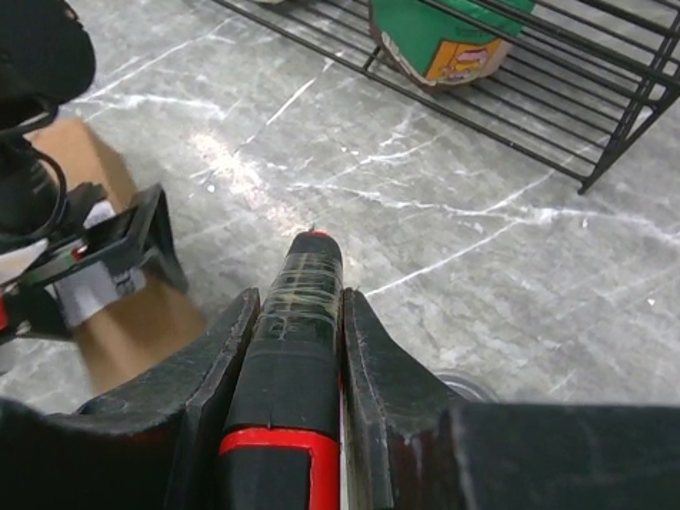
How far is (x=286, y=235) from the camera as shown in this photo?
474mm

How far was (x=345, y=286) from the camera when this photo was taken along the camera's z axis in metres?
0.46

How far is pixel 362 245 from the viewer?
467 mm

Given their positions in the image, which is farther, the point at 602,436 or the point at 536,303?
the point at 536,303

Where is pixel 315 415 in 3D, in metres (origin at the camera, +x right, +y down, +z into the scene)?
(-0.004, 0.026, 0.091)

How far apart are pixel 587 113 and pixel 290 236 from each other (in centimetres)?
27.2

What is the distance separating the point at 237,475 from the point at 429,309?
0.38 meters

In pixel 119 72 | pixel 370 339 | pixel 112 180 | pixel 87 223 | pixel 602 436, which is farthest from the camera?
pixel 119 72

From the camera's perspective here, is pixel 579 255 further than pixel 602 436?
Yes

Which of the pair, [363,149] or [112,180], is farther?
[363,149]

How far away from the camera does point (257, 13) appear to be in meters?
0.53

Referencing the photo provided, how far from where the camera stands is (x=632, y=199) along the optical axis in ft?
1.50

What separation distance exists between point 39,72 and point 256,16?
31.3 centimetres

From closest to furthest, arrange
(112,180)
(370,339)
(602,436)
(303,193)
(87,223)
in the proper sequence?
1. (602,436)
2. (370,339)
3. (87,223)
4. (112,180)
5. (303,193)

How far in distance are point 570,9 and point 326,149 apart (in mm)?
253

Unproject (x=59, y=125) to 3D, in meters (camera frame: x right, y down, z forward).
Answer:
(-0.220, -0.102, 0.426)

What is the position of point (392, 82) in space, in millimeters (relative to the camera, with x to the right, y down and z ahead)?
(46, -154, 498)

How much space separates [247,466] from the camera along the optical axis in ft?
0.27

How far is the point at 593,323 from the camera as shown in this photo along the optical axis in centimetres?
43.9

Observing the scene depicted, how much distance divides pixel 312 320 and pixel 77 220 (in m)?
0.23

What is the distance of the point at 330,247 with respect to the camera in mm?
172

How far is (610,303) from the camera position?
0.44 m

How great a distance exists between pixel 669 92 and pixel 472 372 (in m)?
0.23
